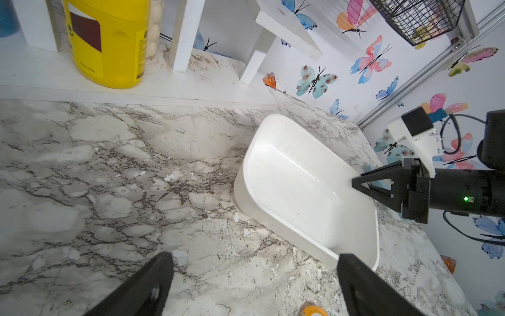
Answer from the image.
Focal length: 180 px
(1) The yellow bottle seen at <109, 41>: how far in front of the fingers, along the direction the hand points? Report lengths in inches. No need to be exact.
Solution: about 6 inches
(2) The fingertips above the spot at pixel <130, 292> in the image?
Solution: yep
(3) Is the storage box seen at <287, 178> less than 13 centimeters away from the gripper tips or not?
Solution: nope
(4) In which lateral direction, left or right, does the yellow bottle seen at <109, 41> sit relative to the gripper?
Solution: left
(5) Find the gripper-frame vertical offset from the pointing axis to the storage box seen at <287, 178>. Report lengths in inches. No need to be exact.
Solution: 3 inches down
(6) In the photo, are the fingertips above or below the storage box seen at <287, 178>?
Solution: below
